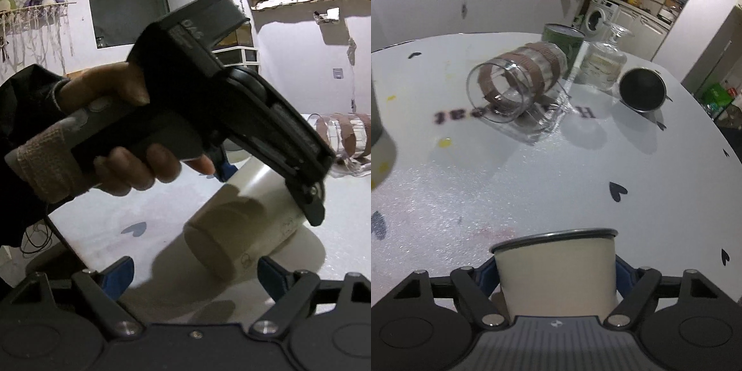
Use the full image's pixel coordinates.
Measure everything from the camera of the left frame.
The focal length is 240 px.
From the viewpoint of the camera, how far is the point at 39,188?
11.8cm

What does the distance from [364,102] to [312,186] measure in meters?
1.15

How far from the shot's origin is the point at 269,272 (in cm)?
10.7

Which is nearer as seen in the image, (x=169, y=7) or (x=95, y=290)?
(x=95, y=290)

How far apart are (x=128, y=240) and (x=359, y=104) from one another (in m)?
1.21

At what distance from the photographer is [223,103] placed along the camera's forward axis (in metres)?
0.12

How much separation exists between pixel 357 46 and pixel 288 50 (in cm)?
38.3

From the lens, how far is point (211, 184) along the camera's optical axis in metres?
0.32

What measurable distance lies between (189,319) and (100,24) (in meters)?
1.46

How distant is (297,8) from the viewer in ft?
2.84

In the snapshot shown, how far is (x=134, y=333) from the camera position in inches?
2.04

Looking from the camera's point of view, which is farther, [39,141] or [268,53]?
[268,53]

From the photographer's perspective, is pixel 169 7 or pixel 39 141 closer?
pixel 39 141

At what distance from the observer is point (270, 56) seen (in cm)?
112.0

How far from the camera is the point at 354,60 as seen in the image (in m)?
0.80

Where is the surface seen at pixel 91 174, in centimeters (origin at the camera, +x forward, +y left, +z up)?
(13.1, 5.5, 0.7)

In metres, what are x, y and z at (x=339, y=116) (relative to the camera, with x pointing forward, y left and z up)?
(0.281, -0.219, 0.104)
